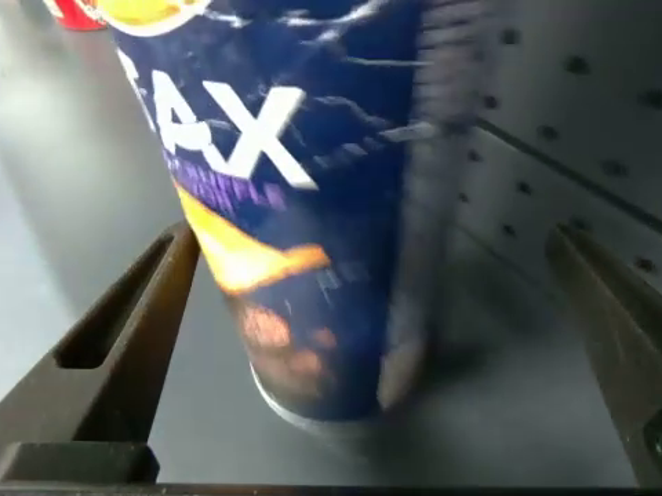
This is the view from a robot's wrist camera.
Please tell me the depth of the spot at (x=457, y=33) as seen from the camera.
7.1 centimeters
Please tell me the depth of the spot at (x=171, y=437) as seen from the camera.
18.3 centimeters
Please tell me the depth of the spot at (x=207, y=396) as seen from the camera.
19.3 centimeters
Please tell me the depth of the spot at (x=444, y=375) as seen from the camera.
19.8 centimeters
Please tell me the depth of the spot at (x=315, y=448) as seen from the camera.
18.0 centimeters
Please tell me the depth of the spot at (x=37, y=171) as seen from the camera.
28.5 centimeters
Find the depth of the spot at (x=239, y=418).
18.8 centimeters
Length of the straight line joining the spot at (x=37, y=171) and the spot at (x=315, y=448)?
23.9 centimeters
